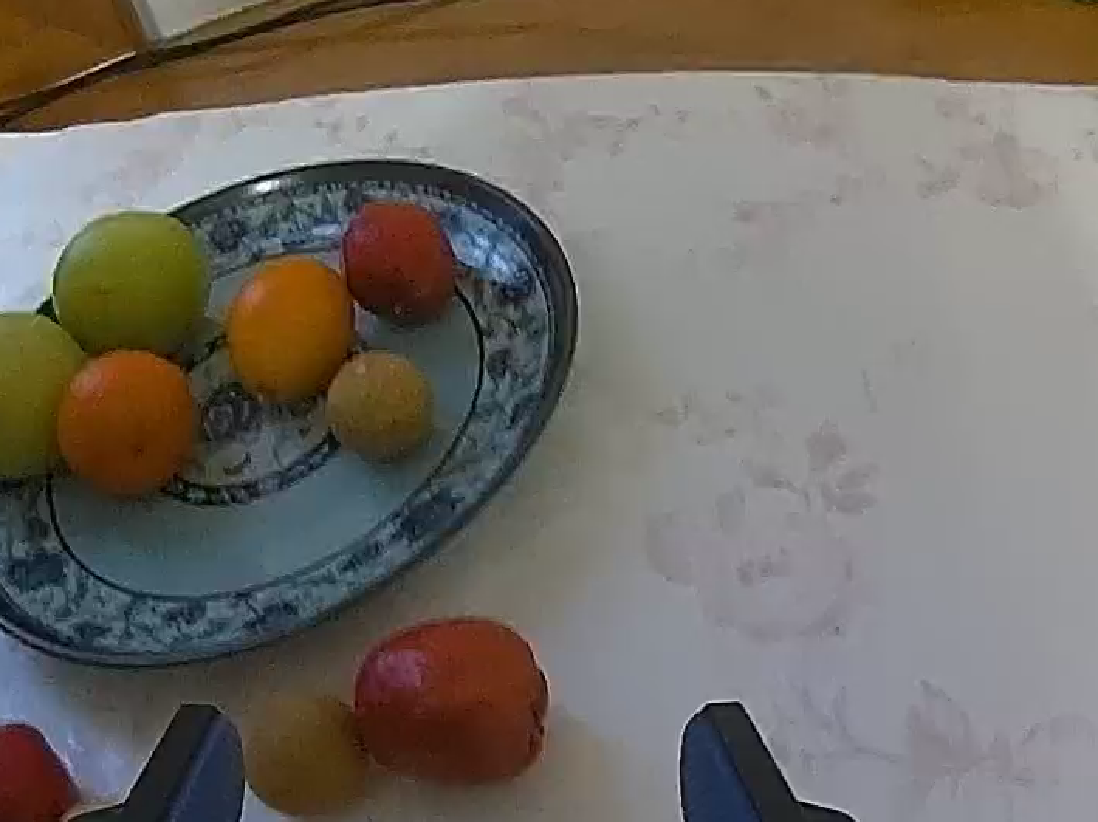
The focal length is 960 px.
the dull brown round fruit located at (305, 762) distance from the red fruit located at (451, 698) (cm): 3.1
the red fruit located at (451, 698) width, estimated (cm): 3.3
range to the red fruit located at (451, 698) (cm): 15.5
